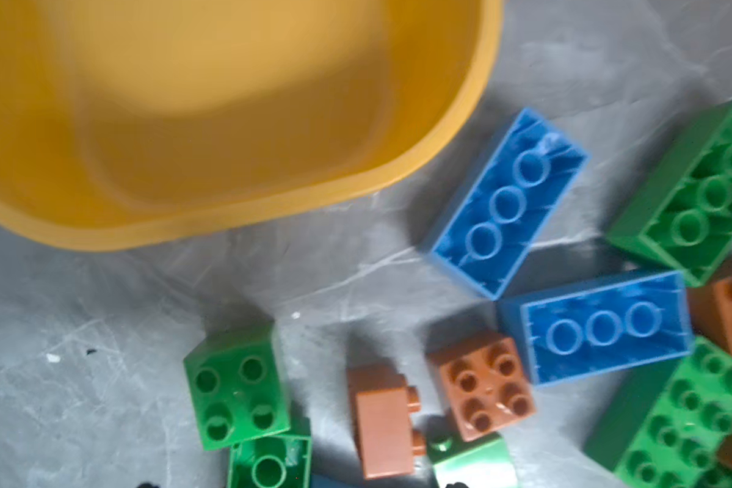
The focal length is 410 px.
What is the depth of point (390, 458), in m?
0.154
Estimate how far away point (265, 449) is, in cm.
16.3
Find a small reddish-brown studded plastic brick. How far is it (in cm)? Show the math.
Pixel: (477, 367)
Edges: (447, 398), (522, 367)
Size in pixels = sqrt((522 - 447)^2 + (398 - 367)^2) = 81 px
Physical size: about 3.1 cm
Depth = focal length * physical size / size in pixels = 410 * 3.1 / 81 = 15.7 cm
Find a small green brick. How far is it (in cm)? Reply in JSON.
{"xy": [681, 222], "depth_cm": 16.6}
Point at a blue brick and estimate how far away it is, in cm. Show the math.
Pixel: (477, 243)
Edges: (467, 177), (541, 227)
Size in pixels = sqrt((541 - 467)^2 + (227 - 177)^2) = 89 px
Physical size: about 3.5 cm
Depth = focal length * physical size / size in pixels = 410 * 3.5 / 89 = 16.1 cm
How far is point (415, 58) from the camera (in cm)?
15.0
